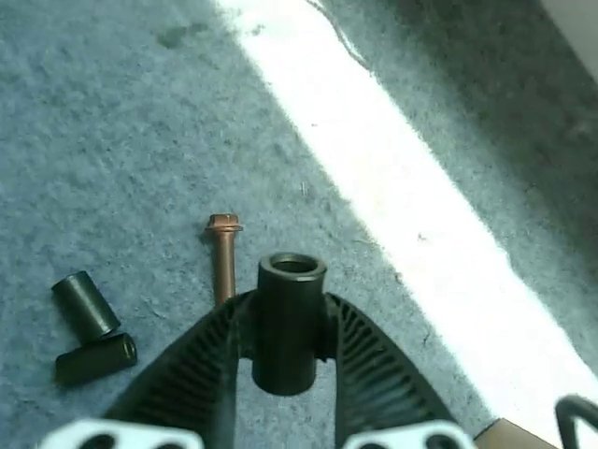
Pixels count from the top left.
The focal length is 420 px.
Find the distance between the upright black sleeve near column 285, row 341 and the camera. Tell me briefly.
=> Around 116 millimetres.
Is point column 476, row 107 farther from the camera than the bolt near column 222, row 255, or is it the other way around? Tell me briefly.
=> Point column 476, row 107 is the more distant one.
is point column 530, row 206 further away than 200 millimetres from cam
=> yes
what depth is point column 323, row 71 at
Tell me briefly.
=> That's 259 millimetres.
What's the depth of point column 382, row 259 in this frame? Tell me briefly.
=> 258 millimetres or so.
